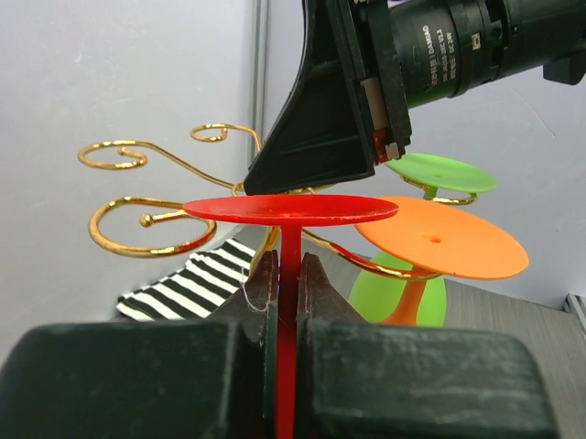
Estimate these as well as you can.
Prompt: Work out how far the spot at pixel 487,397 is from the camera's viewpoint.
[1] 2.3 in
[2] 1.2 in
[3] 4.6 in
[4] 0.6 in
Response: [2] 1.2 in

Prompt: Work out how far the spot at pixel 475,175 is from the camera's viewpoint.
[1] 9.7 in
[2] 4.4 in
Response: [1] 9.7 in

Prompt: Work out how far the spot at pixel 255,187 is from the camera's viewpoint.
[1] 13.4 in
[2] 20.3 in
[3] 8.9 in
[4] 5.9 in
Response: [3] 8.9 in

